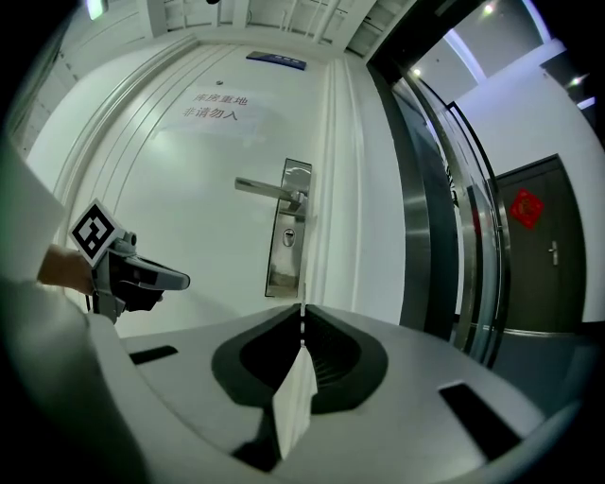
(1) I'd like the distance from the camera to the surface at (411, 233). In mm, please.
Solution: 369
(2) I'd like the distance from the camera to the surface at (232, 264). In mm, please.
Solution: 279
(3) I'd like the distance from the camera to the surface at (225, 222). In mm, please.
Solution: 285
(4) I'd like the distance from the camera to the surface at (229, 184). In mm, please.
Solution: 296
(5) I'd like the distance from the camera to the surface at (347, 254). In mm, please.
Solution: 300
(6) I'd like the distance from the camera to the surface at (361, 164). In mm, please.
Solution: 340
